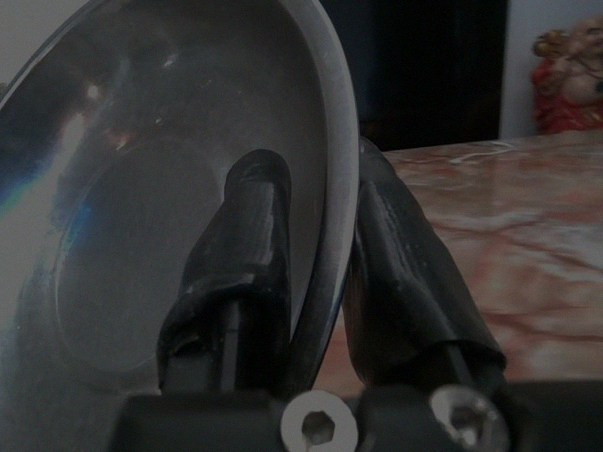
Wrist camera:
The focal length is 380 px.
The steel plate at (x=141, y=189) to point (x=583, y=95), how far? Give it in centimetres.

107.9

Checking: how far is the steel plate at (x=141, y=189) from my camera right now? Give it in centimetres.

14.9

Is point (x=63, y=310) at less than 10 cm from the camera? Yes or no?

No.

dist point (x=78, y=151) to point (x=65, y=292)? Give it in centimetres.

6.3

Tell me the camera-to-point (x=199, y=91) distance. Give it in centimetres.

14.4

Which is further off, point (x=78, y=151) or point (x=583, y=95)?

point (x=583, y=95)

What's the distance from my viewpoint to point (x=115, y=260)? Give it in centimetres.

14.3

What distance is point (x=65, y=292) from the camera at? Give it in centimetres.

15.1

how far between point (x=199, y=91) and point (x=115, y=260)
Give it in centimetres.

7.2

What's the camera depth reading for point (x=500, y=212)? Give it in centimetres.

48.8

